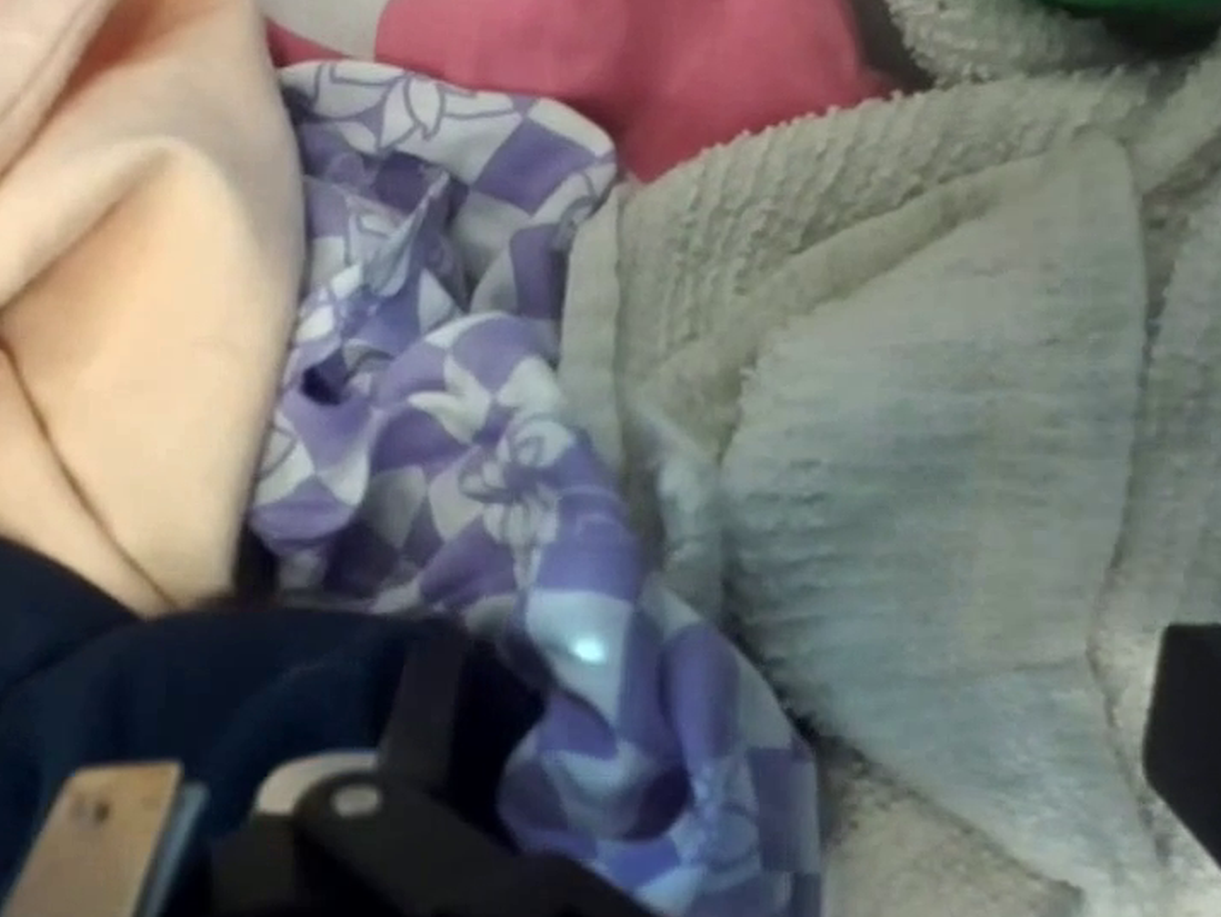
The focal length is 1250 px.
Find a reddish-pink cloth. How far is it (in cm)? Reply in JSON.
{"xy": [674, 28], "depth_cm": 21.2}
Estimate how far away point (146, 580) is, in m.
0.180
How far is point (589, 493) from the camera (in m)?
0.156
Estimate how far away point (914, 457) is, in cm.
17.8
